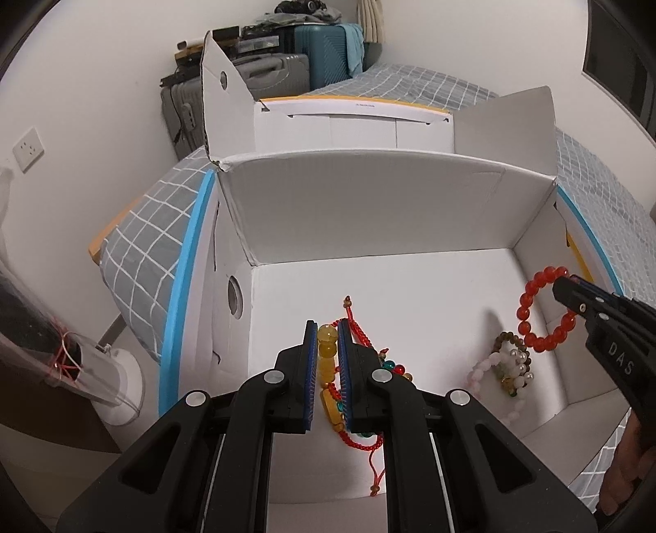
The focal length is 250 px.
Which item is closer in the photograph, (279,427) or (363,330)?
(279,427)

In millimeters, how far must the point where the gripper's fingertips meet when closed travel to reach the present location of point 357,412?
69

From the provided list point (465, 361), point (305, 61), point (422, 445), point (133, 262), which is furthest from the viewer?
point (305, 61)

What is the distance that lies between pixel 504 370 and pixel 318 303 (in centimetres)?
19.1

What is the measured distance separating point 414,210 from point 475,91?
1039mm

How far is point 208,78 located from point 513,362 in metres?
0.35

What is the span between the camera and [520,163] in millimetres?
229

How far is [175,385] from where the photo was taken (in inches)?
3.12

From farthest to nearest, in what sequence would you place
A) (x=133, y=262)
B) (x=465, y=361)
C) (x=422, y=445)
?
(x=133, y=262) > (x=465, y=361) > (x=422, y=445)

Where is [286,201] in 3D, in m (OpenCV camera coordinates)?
(-0.031, -0.052, 0.187)

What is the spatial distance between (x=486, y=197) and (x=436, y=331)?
0.445ft

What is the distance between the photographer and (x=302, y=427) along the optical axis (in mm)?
61

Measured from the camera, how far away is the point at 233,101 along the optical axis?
0.20 meters

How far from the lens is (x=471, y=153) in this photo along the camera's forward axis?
33.2 cm

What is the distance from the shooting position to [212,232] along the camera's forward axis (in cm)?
14.2

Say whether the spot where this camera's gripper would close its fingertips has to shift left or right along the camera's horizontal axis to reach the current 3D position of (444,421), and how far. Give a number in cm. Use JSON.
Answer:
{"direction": "right", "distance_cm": 3.5}

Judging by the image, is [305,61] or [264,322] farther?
[305,61]

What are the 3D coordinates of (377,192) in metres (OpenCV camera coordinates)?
(0.040, -0.060, 0.188)

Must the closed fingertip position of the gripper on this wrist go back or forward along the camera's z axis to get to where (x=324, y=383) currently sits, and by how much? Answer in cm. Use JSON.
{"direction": "forward", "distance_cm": 5.1}

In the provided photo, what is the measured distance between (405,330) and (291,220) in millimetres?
137

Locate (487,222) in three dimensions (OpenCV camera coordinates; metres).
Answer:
(0.173, -0.050, 0.227)

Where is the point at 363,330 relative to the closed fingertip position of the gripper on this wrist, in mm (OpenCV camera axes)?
(32, 18, 82)

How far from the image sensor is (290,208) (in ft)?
0.63

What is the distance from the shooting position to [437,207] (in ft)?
0.68

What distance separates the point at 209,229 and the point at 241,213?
58mm

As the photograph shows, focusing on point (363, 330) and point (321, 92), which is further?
point (321, 92)

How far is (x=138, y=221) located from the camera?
0.28 meters
